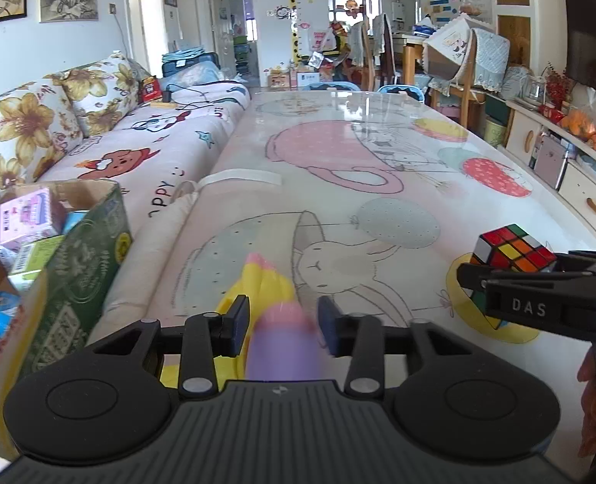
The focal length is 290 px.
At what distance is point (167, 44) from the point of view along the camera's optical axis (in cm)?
200.5

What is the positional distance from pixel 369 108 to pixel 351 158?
0.36m

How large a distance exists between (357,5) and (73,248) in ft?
15.46

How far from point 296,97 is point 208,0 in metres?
3.73

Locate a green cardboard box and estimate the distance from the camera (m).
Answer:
[83,274], 0.166 m

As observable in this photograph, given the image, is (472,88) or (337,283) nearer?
(337,283)

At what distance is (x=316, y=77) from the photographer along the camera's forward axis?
128.53 inches

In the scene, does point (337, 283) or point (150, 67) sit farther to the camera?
point (150, 67)

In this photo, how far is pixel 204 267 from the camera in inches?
8.81

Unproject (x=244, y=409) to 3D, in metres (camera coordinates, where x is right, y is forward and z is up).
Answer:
(-0.011, 0.051, -0.035)

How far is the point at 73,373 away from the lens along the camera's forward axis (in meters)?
0.05

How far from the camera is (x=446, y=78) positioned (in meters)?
1.60

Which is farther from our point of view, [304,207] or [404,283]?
[304,207]

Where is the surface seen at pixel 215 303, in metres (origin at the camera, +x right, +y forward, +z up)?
(-0.058, 0.195, -0.044)

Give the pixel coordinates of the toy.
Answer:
(277,336)

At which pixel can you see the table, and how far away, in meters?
[375, 228], 0.258 meters

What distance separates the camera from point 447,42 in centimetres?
129.8

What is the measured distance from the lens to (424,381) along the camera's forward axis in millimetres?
58

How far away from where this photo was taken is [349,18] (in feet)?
10.63

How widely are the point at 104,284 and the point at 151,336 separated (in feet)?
0.52
